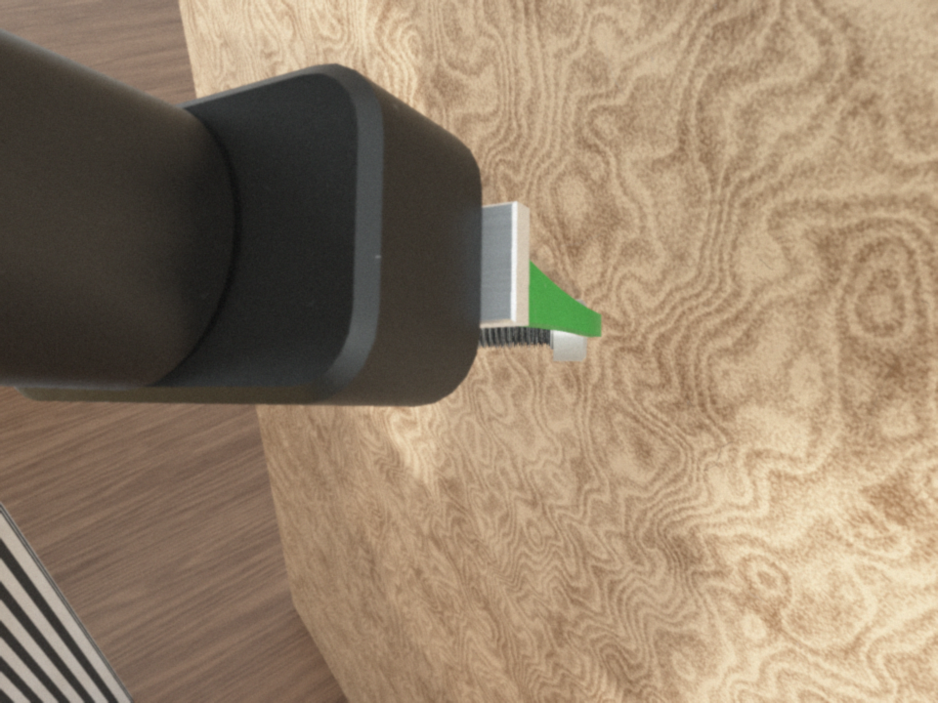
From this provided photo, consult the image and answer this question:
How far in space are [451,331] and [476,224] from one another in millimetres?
19

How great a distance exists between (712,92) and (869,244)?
5.7 cm

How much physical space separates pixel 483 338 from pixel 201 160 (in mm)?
128

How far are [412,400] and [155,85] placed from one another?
271.0 centimetres

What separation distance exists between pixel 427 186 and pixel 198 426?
4.888 ft

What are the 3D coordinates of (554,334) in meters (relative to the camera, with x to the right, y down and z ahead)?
(0.025, -0.005, 0.210)

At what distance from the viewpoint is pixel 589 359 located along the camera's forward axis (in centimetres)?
28.7

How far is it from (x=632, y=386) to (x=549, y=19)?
13.0cm

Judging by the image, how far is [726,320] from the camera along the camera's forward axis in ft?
0.728

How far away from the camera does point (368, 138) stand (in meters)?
0.096

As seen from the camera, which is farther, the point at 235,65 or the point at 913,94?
the point at 235,65

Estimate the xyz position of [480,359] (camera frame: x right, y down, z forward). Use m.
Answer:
(0.006, 0.004, 0.361)

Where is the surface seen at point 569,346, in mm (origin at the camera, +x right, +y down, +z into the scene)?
(29, -2, 211)

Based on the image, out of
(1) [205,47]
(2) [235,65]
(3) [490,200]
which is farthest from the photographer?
(1) [205,47]

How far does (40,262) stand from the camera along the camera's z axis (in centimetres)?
7.9

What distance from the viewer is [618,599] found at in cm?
33.8

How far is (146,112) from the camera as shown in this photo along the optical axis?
0.310 ft

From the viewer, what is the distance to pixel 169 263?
0.304 ft

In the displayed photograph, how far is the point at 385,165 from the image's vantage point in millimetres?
96

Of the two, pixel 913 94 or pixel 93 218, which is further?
pixel 913 94

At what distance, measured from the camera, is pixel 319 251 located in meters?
0.097

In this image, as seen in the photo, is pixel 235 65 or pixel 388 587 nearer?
pixel 235 65

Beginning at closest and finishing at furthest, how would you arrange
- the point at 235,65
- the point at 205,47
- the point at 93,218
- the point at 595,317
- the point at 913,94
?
the point at 93,218, the point at 913,94, the point at 595,317, the point at 235,65, the point at 205,47
